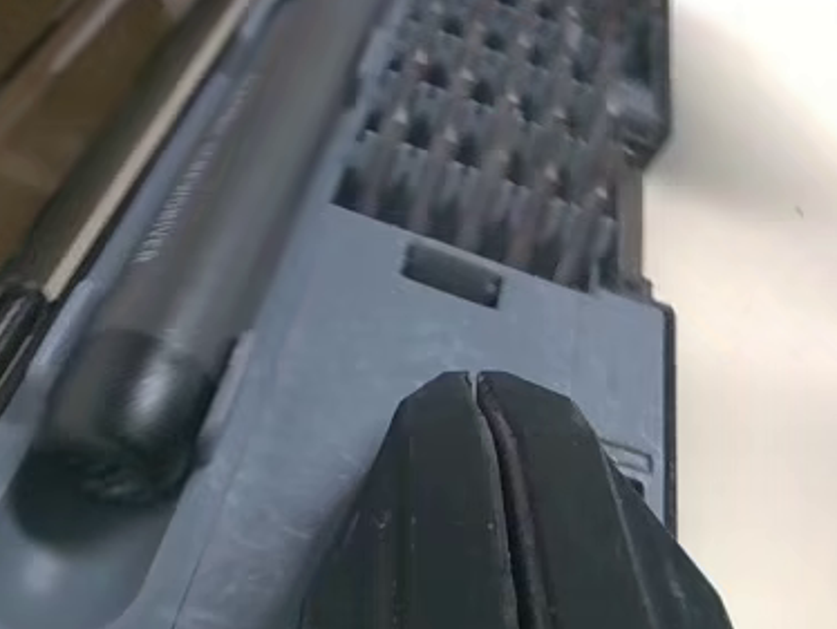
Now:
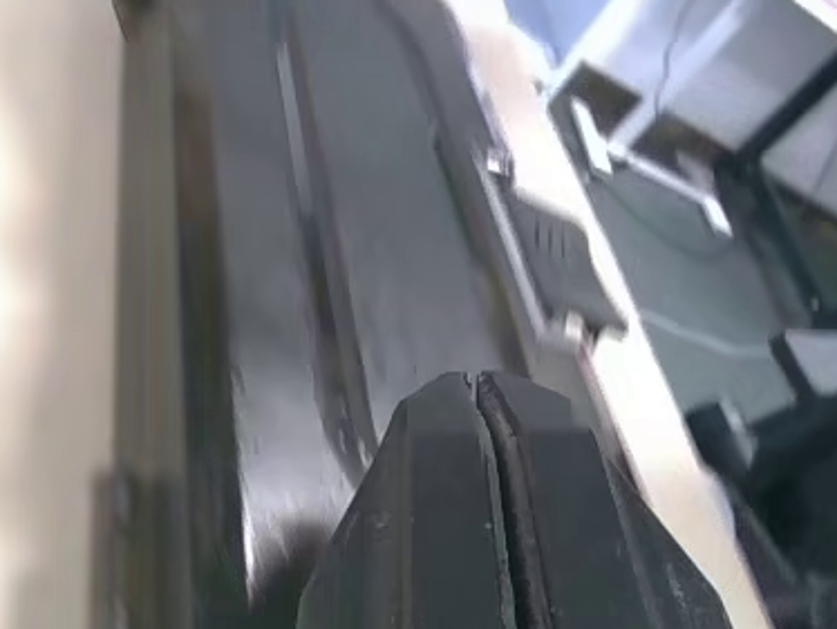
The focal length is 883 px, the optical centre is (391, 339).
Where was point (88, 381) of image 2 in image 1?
hidden
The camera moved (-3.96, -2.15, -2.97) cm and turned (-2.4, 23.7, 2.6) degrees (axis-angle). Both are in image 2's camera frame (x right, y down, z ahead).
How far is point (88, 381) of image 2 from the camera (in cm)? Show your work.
Match in image 1: hidden, so can't triangulate
Estimated depth ≈ 13.7 cm
